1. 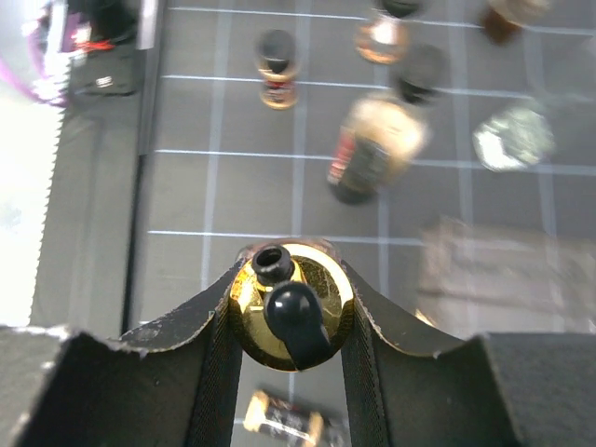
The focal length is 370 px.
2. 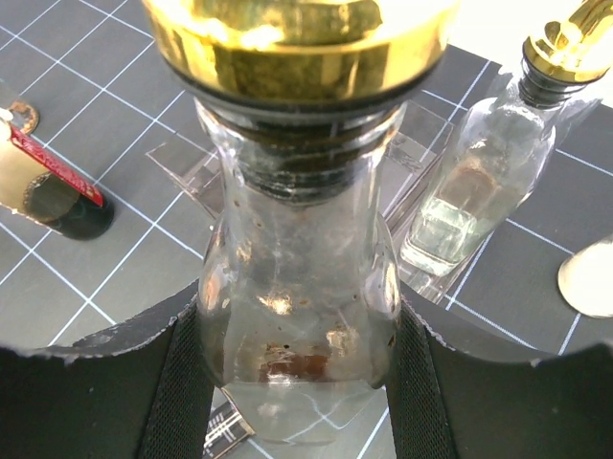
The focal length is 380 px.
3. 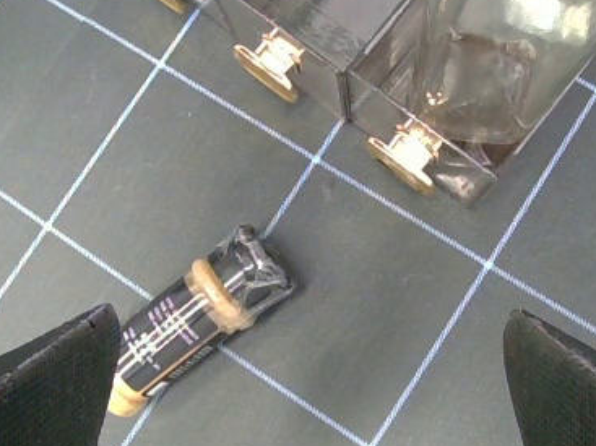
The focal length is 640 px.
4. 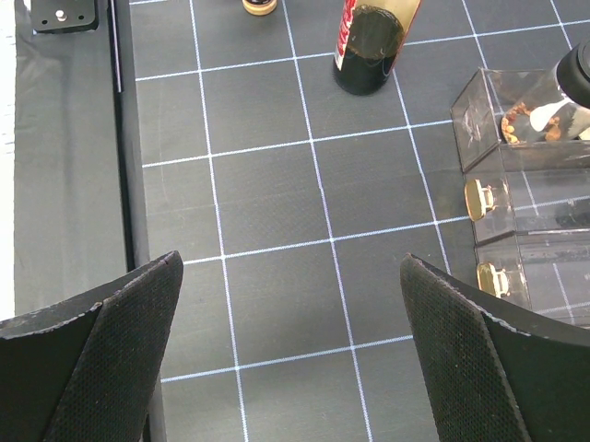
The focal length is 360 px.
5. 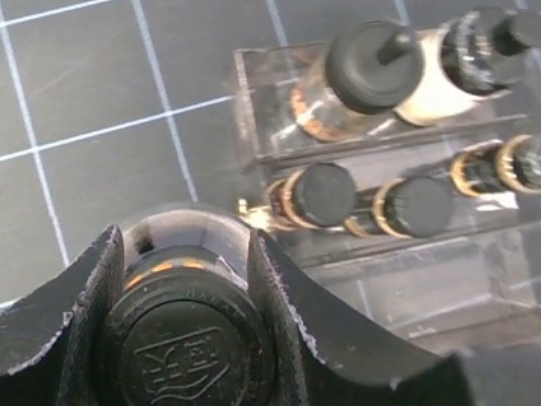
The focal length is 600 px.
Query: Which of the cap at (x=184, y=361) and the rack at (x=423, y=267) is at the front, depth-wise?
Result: The cap
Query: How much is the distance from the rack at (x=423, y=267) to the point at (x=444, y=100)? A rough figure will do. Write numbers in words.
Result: Fourteen centimetres
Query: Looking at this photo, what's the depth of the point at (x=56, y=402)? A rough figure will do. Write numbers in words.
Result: Seven centimetres
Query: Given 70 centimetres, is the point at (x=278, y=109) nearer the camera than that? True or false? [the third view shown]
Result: True
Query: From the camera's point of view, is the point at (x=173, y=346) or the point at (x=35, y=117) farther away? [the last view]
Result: The point at (x=35, y=117)
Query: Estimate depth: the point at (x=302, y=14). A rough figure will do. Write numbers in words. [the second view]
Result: Four centimetres
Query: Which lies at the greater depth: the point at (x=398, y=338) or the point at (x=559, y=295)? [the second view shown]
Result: The point at (x=559, y=295)
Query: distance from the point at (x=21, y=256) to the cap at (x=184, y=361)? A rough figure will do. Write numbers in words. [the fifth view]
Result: Thirty-eight centimetres
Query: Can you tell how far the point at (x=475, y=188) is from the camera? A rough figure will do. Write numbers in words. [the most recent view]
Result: Forty-nine centimetres
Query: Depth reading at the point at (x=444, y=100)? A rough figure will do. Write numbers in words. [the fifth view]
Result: Forty-four centimetres
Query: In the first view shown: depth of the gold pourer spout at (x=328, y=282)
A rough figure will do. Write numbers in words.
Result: Eleven centimetres
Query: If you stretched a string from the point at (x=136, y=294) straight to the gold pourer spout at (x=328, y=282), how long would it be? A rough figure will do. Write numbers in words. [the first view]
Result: Thirty-nine centimetres
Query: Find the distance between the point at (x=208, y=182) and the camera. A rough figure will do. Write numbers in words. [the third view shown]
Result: Thirty-four centimetres
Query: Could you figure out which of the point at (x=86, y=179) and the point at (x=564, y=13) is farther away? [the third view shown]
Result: The point at (x=86, y=179)
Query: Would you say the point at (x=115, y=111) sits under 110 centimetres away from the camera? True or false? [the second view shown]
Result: True
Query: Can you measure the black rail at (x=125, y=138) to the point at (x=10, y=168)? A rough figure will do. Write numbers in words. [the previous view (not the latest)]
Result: Twelve centimetres
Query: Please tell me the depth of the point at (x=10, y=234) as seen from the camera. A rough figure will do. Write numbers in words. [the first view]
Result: Forty-four centimetres
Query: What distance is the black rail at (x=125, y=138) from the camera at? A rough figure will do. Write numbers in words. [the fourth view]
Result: Thirty-nine centimetres
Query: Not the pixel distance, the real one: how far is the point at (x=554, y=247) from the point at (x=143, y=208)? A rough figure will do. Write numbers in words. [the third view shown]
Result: Twenty-one centimetres
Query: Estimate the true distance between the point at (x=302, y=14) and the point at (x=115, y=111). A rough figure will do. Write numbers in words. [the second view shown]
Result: Fifty-four centimetres
